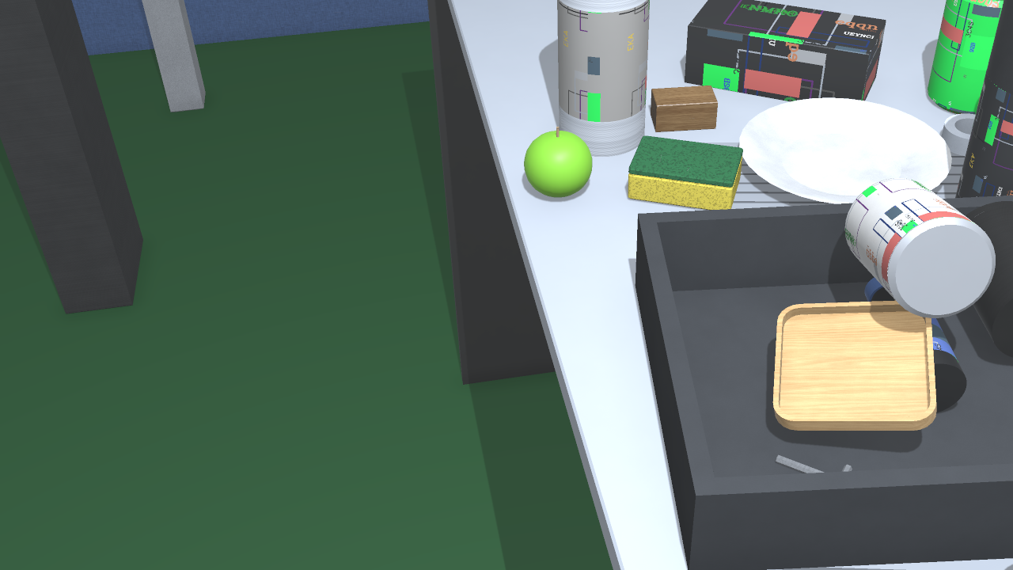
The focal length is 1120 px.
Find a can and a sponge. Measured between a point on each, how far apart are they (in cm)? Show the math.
Can: at (920, 248), depth: about 76.3 cm
Sponge: at (684, 173), depth: about 103.0 cm
Difference in the image plane: about 14.1 cm
Depth difference = 103.0 - 76.3 = 26.7 cm
Distance = sqrt(difference in the image plane^2 + depth difference^2) = sqrt(14.1^2 + 26.7^2) = 30.2 cm
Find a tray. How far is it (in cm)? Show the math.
Pixel: (854, 367)
Edge pixels: (775, 365), (933, 365)
Apparent size = 933 - 775 = 158 px
Actual size: about 10.8 cm
Depth = focal length * actual size / apparent size = 1120 * 10.8 / 158 = 76.6 cm
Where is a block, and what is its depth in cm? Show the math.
Pixel: (684, 108)
Edge pixels: (650, 110), (717, 106)
Apparent size = sqrt((717 - 650)^2 + (110 - 106)^2) = 67 px
Actual size: about 6.9 cm
Depth = focal length * actual size / apparent size = 1120 * 6.9 / 67 = 115.3 cm
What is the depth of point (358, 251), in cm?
261.4
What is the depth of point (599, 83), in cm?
107.6
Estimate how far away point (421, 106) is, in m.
3.142
